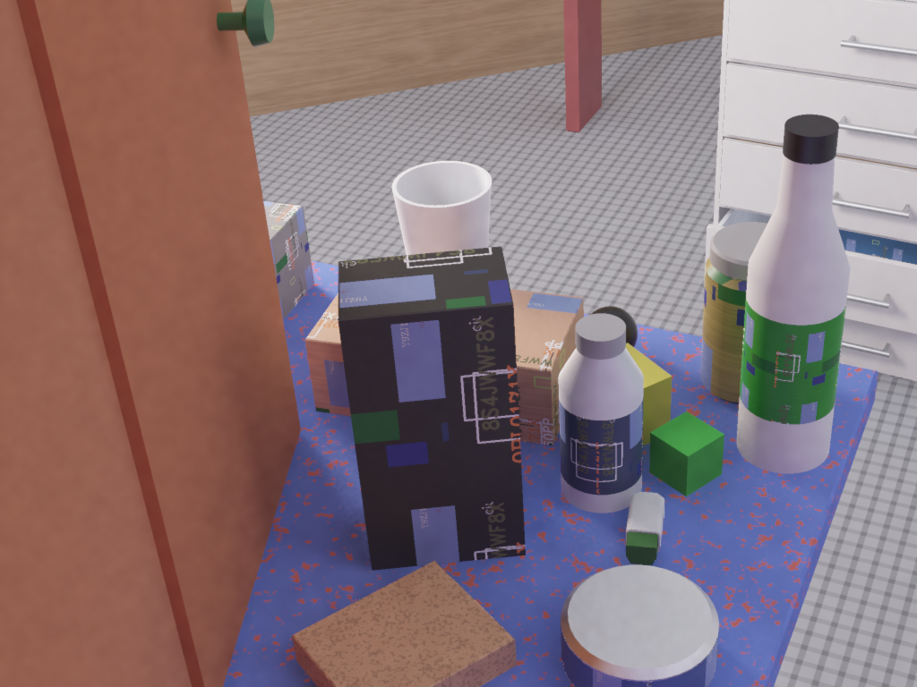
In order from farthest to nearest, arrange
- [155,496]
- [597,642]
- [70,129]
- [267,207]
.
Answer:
[267,207]
[597,642]
[155,496]
[70,129]

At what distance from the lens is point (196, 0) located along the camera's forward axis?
2.292ft

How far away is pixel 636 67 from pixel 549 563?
3039 mm

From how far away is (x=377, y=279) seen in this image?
0.747 metres

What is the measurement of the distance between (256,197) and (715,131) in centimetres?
266.2

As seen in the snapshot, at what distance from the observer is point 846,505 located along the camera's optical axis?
2.171 m

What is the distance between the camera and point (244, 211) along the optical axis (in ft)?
2.595

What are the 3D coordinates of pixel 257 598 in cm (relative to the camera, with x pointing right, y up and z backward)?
(-12.0, -15.3, -80.4)

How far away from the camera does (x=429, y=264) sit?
75.7 cm

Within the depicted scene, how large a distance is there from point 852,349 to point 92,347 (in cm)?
203.1

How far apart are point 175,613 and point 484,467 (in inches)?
7.75

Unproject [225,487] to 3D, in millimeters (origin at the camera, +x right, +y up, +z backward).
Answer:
(-130, -80, -750)

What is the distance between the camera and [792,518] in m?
0.833

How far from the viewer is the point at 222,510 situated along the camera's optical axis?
74.5cm

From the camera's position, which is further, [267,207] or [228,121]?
[267,207]

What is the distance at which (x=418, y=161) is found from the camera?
329.7cm

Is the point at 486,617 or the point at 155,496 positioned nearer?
the point at 155,496
